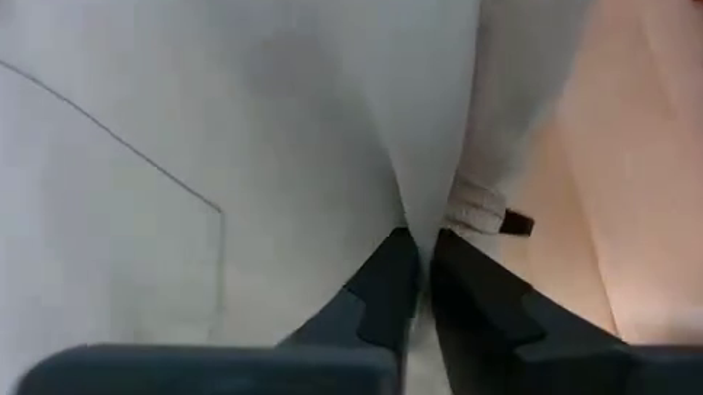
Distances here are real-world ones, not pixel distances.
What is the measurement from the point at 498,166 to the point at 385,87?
0.162ft

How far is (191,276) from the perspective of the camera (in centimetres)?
16.7

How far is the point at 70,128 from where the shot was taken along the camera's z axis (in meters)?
0.173

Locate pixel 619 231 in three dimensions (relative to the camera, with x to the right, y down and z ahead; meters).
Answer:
(0.101, 0.013, 0.171)

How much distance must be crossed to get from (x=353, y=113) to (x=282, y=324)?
7.8 centimetres

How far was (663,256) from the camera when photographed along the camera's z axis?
0.559 ft

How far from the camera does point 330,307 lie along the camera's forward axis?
69 millimetres

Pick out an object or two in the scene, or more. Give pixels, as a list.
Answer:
- khaki cloth (424, 195)

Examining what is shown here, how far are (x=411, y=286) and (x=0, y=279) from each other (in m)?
0.154

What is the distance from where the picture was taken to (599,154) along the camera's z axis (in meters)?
0.172

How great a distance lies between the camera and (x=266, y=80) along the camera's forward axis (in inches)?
6.79

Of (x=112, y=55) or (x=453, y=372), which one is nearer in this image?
(x=453, y=372)

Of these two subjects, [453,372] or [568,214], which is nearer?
[453,372]

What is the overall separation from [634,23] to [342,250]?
146 mm

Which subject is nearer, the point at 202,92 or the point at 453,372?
the point at 453,372

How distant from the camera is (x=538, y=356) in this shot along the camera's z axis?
5.4cm

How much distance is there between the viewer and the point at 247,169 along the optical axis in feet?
0.559

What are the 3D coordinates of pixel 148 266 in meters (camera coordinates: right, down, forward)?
(-0.069, 0.023, 0.168)
